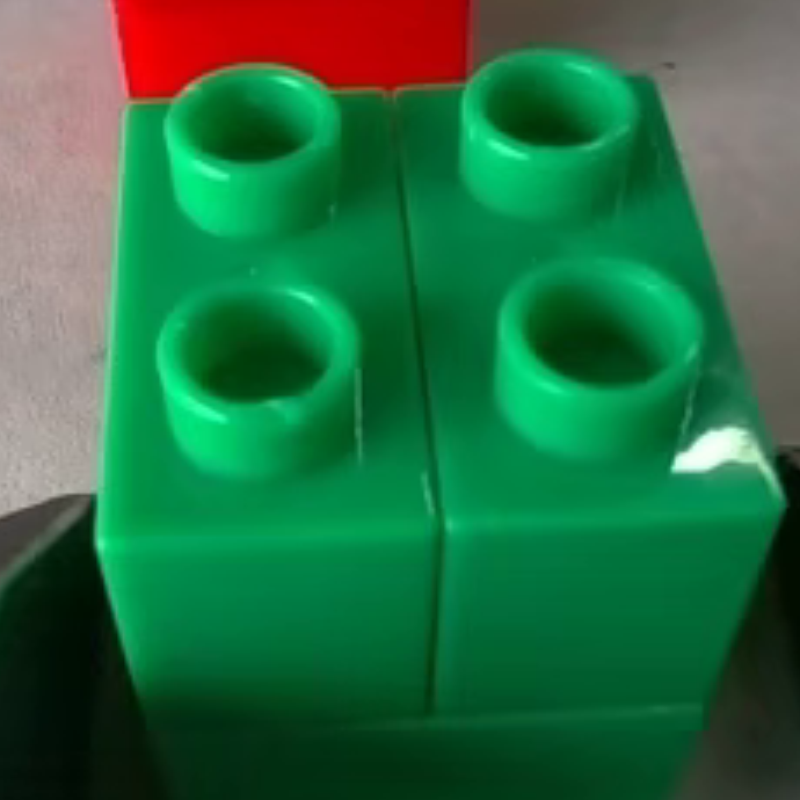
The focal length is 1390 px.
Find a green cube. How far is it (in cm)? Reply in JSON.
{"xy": [610, 488], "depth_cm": 6.8}
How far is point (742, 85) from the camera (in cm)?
12.6
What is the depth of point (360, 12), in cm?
11.2
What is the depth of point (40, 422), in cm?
10.4
